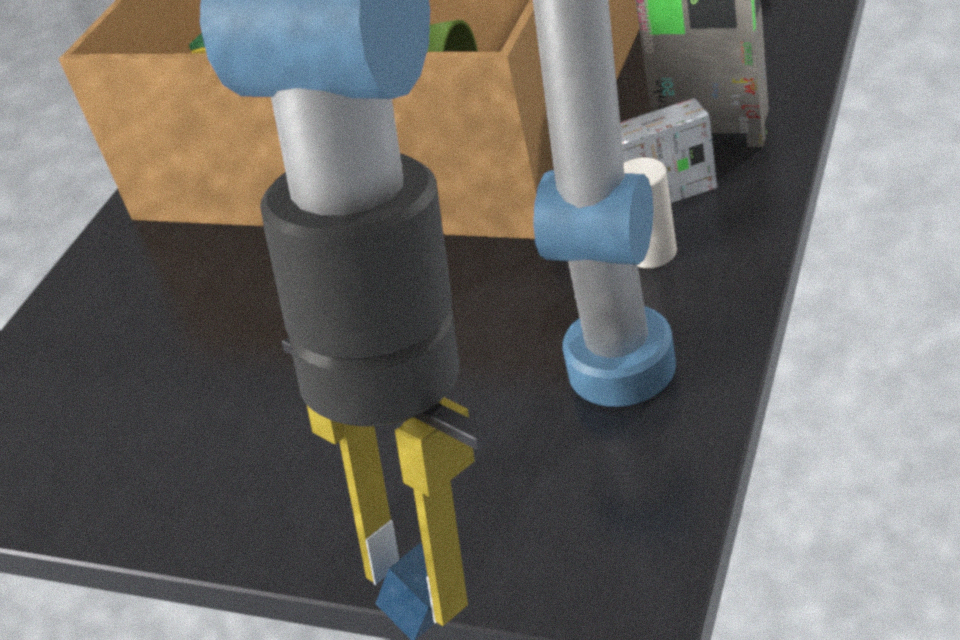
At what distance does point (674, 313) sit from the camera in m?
1.00

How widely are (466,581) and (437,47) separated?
52.5 cm

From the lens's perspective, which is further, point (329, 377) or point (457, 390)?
point (457, 390)

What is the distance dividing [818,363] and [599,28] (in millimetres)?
1399

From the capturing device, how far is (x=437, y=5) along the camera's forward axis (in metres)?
1.43

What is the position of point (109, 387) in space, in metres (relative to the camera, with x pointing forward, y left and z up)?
(1.066, 0.291, -0.053)

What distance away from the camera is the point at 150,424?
1.02 meters

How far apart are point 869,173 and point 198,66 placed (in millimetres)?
1619

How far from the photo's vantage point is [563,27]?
0.79m

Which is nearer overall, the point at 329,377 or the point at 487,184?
the point at 329,377

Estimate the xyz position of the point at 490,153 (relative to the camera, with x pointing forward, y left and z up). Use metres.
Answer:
(1.054, -0.008, 0.129)

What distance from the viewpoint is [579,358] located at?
93.1 cm

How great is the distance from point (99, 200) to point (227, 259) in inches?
71.56

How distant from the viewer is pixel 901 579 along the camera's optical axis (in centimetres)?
177.1

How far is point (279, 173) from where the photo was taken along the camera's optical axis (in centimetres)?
114.1

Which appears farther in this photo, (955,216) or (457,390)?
(955,216)

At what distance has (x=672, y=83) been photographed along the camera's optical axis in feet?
3.65
